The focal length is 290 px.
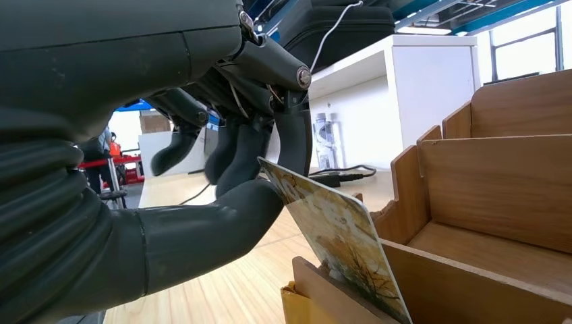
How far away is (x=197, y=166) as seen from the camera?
1.602m

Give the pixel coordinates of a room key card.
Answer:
[338, 246]

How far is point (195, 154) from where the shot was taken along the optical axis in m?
1.605
